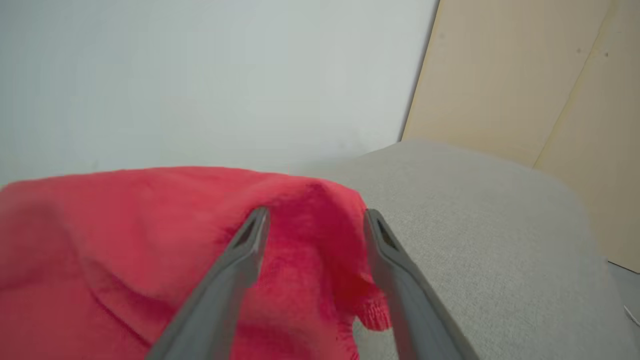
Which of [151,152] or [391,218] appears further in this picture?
[151,152]

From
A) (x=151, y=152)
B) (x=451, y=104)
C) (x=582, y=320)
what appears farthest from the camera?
(x=451, y=104)

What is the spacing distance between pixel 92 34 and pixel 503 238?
593 millimetres

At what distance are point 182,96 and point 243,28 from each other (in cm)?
17.8

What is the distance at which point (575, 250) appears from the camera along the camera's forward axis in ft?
0.876

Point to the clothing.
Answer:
[124, 225]

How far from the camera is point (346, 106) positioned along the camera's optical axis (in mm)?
788

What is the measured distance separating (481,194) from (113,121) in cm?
57.8

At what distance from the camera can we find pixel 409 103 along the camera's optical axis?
1.018 metres

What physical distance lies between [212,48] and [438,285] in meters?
0.521

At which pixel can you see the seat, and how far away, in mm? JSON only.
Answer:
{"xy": [474, 225], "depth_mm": 280}

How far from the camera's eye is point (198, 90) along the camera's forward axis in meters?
0.460

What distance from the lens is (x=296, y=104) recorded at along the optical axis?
64.6cm

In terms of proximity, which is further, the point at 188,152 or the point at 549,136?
the point at 549,136

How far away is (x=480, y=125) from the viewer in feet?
2.533

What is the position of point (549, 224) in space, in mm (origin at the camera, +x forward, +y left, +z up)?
(302, -295, -33)

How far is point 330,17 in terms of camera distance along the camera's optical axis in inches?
23.56

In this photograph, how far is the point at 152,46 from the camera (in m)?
0.380

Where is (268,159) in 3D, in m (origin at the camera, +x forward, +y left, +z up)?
(0.664, 0.138, 0.108)
